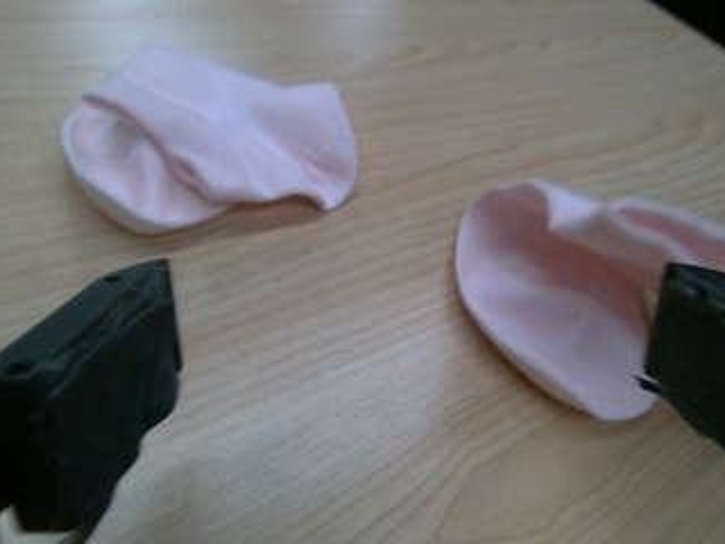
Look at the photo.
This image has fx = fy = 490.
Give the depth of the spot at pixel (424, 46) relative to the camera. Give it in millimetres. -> ~301 millimetres
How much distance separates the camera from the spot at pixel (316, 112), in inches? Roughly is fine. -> ~8 inches
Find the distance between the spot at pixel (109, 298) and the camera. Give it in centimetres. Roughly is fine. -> ~8 centimetres
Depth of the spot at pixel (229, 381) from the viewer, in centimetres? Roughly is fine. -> ~14 centimetres
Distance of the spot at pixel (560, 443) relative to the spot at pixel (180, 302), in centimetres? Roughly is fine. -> ~13 centimetres
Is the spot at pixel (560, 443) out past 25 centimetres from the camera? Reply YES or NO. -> NO
